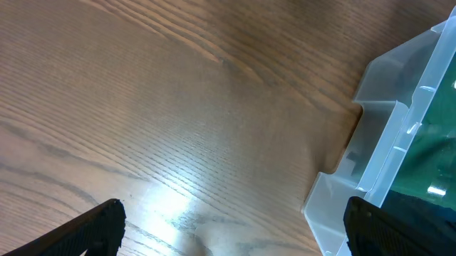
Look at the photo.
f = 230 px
By how much, and which way, is the container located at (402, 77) off to the side of the gripper? A rough figure will do.
That's 179 mm right.

How far in front of the tool tip does the container sit along the gripper's axis, ignoring sideways offset? A rough figure will do.
166 mm along the approach axis.

